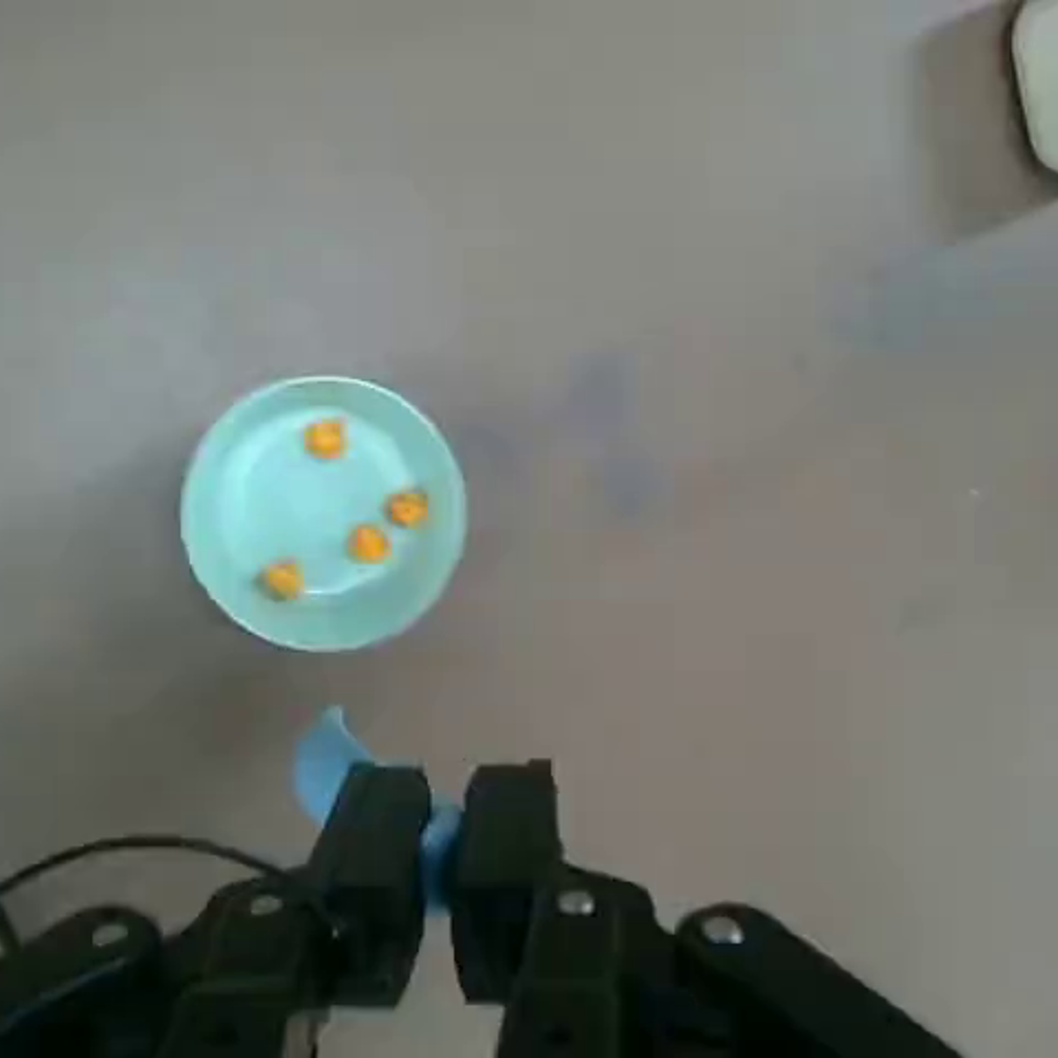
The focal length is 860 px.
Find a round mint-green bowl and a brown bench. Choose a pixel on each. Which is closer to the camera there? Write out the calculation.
Round mint-green bowl: at (322, 512), depth: about 41.0 cm
Brown bench: at (719, 333), depth: about 46.7 cm
Compare the depths: 41.0 < 46.7
Closer to the camera: round mint-green bowl
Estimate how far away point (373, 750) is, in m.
0.437
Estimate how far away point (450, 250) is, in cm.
41.5
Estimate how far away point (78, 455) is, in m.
0.375
